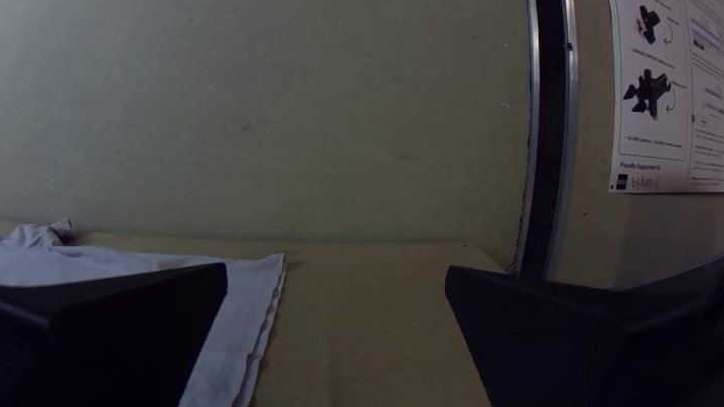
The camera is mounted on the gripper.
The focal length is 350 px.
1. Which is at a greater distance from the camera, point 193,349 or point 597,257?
point 597,257
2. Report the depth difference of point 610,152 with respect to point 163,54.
0.103 m
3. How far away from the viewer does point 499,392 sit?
0.075 m
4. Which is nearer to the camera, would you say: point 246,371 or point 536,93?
point 246,371
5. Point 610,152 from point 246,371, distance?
0.736 m
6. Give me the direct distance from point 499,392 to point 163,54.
0.628 m
